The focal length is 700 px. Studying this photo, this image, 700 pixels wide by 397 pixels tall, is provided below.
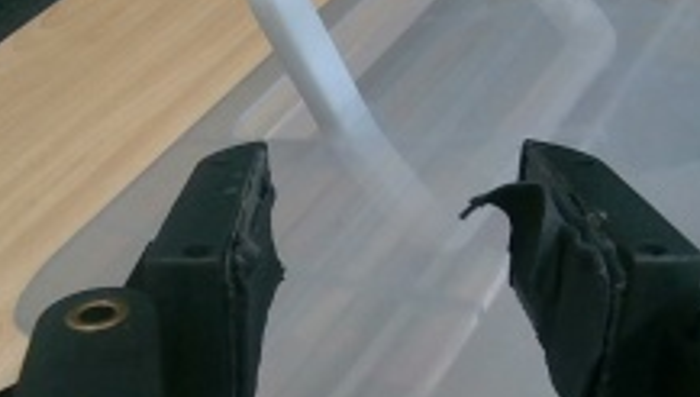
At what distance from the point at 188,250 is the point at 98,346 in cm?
1.6

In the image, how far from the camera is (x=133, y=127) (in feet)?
1.576

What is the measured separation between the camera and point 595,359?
0.273 ft

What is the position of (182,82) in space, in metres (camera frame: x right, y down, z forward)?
(-0.120, -0.083, 0.504)

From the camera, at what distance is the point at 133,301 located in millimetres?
76

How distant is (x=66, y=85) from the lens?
499mm

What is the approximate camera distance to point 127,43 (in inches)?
20.58

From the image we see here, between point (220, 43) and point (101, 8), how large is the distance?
0.336 feet

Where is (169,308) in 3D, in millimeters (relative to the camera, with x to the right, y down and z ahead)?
(-20, 12, 79)

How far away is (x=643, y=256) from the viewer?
0.078 m

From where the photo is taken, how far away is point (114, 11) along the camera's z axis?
1.773 ft

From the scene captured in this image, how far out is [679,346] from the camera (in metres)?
0.081

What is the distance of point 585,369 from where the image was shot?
3.34 inches

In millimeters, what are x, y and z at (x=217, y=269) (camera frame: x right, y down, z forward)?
(-15, 8, 78)
